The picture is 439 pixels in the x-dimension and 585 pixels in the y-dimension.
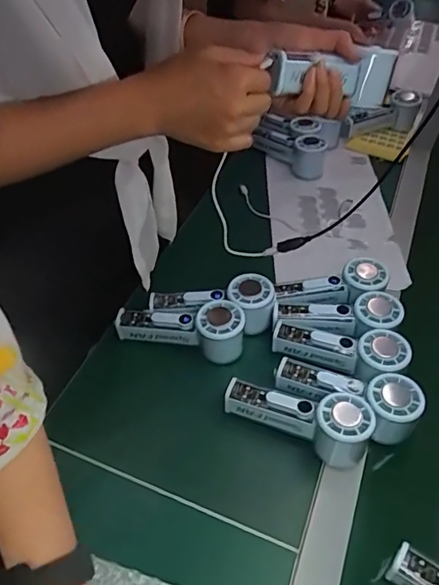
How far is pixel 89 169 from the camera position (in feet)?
1.512

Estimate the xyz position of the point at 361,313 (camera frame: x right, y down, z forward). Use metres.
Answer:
(0.171, 0.025, 0.591)

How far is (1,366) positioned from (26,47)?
0.791 ft

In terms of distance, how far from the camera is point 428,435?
625mm

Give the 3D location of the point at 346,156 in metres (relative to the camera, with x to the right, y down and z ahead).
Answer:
(0.241, -0.256, 0.928)

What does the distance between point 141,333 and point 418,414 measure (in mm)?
321

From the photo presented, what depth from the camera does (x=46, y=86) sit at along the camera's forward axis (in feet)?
1.326

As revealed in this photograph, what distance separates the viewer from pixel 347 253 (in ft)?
2.497

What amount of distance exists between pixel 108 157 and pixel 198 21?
199mm

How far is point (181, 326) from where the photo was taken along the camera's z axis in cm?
57.7

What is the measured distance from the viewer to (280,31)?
0.522 m

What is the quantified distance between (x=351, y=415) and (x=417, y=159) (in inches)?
23.96

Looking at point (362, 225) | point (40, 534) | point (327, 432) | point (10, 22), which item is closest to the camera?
point (40, 534)

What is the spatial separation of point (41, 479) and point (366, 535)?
1.657ft

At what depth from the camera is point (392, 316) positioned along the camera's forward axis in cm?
57.5

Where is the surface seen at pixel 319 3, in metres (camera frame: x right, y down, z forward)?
(0.271, -0.781, 1.334)

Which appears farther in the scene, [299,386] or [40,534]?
[299,386]

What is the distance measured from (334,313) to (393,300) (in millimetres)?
71

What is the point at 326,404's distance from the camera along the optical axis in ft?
1.626

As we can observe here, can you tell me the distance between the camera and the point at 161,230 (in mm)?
621

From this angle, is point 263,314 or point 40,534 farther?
point 263,314

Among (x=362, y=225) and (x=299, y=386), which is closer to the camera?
(x=299, y=386)

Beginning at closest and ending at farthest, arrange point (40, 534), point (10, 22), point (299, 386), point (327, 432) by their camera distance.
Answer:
point (40, 534)
point (10, 22)
point (327, 432)
point (299, 386)
